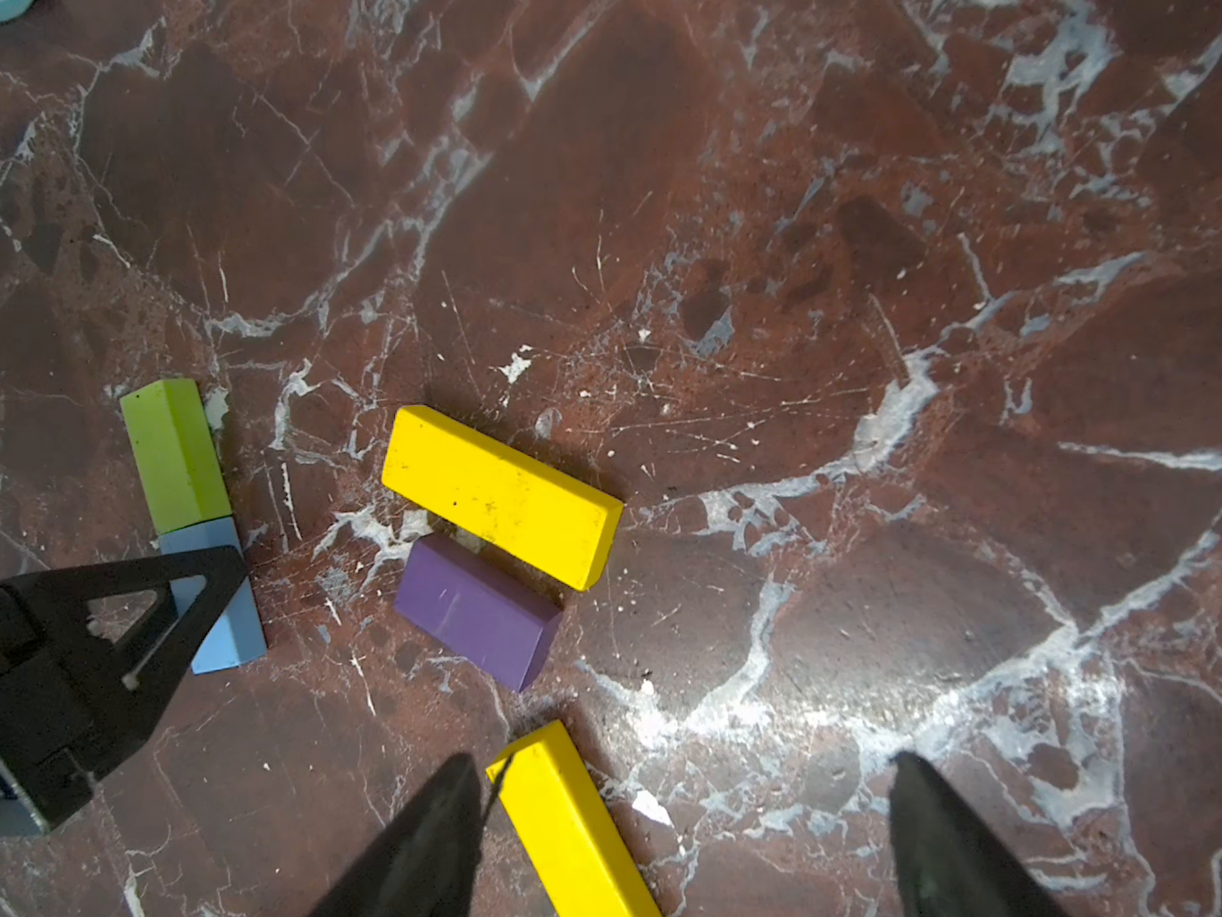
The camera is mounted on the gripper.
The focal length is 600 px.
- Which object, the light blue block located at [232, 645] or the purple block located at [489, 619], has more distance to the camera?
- The light blue block
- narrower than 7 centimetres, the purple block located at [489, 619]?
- Yes
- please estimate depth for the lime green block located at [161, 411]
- 26.2 centimetres
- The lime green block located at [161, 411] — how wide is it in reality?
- 3.4 centimetres
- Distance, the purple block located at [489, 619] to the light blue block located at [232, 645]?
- 13.3 centimetres
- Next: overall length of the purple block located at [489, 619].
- 6.3 centimetres
